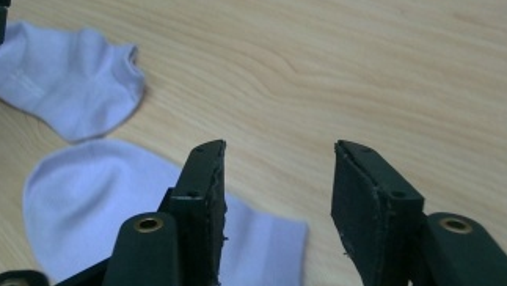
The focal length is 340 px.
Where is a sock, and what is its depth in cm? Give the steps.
Location: (66, 77)
Edges: (32, 114), (85, 28)
Size in pixels = √((85 - 32)² + (114 - 28)²) = 101 px
Physical size ≈ 7.8 cm
Depth = focal length × physical size / size in pixels = 340 × 7.8 / 101 = 26.3 cm
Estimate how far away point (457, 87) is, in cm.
20.9
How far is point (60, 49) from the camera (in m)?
0.28
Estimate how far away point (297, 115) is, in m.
0.21
